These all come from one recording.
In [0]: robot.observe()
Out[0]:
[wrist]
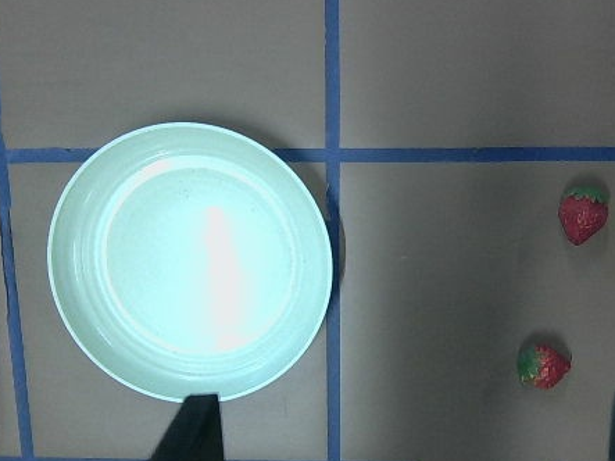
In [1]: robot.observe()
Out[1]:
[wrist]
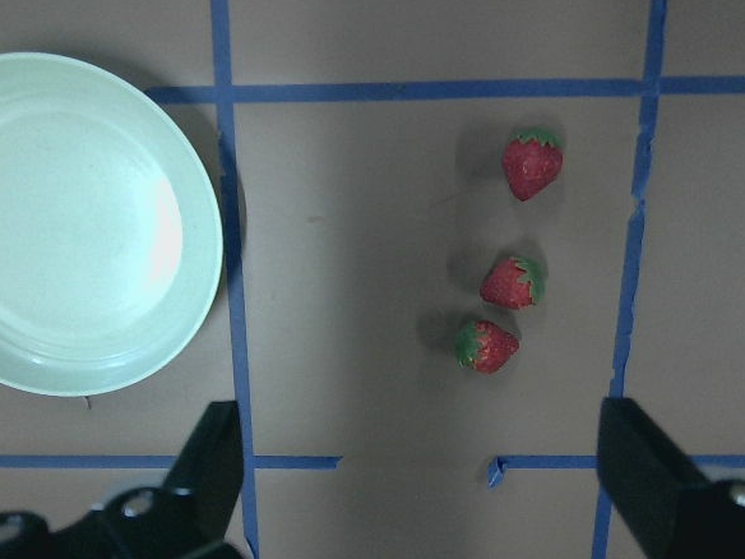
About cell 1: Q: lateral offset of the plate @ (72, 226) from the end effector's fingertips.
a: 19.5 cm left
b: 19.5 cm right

a

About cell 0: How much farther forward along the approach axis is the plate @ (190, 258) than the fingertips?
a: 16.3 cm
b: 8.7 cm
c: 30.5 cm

c

